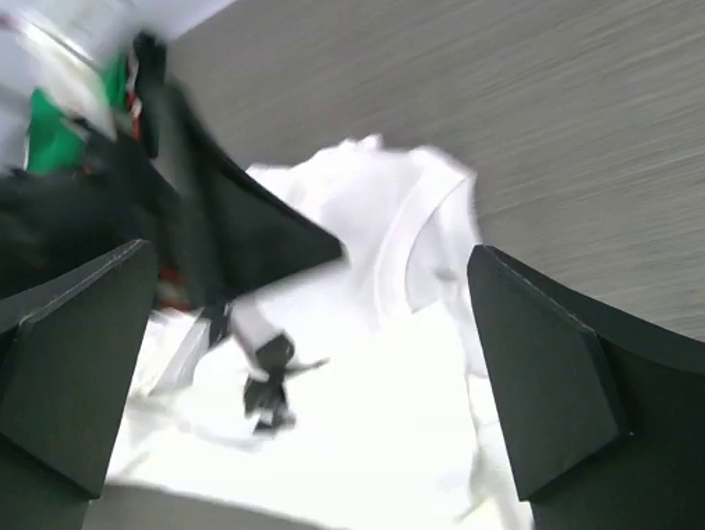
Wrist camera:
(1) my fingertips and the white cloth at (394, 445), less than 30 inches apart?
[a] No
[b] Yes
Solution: b
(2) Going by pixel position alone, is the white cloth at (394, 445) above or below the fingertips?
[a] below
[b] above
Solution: a
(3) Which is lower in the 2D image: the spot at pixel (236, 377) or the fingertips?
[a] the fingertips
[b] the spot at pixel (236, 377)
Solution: b
